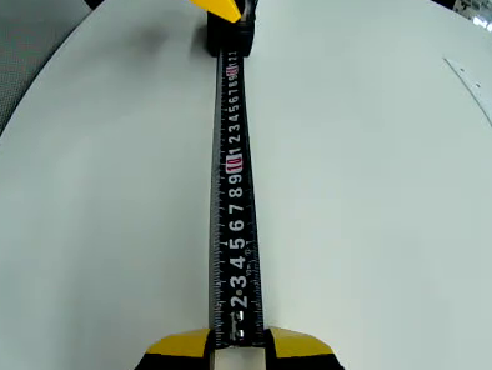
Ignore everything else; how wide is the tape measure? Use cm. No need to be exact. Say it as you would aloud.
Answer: Two centimetres
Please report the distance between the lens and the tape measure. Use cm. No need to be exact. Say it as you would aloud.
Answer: Twelve centimetres
